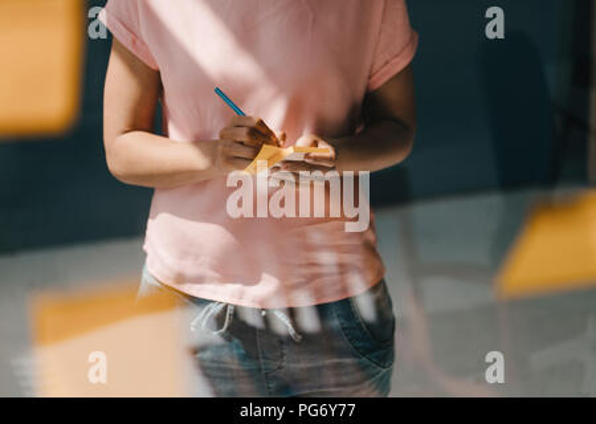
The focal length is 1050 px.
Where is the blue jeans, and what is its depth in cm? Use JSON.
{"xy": [293, 345], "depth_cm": 135.7}
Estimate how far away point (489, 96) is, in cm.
201.8
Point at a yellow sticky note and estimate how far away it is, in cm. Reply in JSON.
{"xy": [281, 155], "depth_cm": 123.7}
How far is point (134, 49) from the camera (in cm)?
126.6
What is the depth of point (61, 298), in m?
1.961
